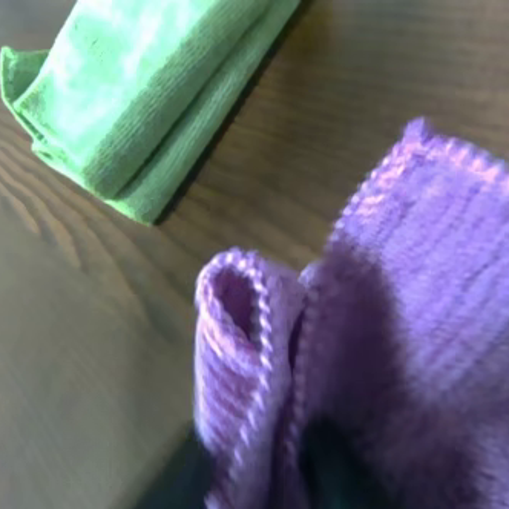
Distance from the jaw tips to the cloth seen at (121, 98) along the approach axis? (in cm) 18.2cm
what correction lines the end effector up with the cloth seen at (121, 98)? horizontal and vertical
(in cm) left by 6.6cm, up by 4.8cm
